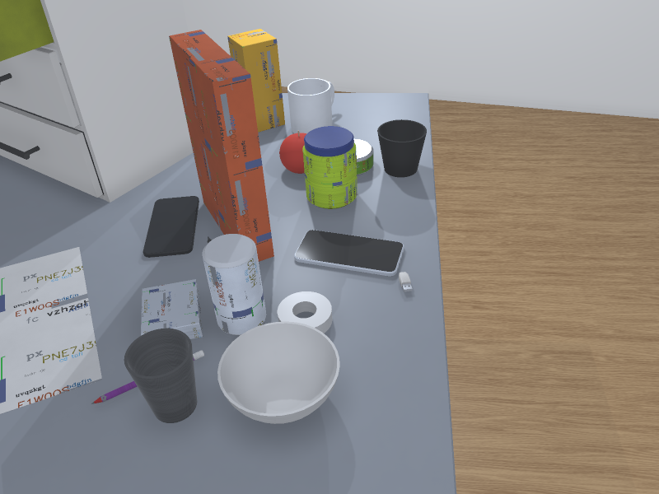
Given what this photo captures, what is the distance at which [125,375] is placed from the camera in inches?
29.06

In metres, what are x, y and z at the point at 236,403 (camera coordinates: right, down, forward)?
(-0.099, 0.166, 0.633)

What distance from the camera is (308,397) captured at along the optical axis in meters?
0.693

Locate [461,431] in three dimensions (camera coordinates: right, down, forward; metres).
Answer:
(0.370, 0.515, 1.675)

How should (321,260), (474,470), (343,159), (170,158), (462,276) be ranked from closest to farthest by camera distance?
1. (321,260)
2. (343,159)
3. (170,158)
4. (474,470)
5. (462,276)

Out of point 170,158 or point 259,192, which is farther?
point 170,158

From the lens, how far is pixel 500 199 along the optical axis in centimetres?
256.9

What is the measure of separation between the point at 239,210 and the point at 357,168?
0.308 m

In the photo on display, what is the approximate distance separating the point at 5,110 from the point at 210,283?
61.3cm

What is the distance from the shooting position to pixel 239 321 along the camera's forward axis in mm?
763

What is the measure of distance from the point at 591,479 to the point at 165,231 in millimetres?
1271

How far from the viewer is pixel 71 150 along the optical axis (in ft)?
3.296

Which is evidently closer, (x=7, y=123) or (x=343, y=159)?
(x=343, y=159)

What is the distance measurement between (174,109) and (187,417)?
627mm

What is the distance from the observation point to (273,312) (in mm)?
814

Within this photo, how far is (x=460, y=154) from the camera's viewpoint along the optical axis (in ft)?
9.478

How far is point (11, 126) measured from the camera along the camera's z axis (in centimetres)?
108.7
